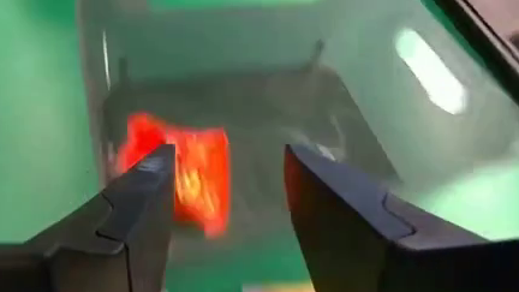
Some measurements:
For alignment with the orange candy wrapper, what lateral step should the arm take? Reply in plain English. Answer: About 0.4 inches to the left, I think.
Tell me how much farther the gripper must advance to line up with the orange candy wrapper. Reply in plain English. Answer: It's 3.5 inches.
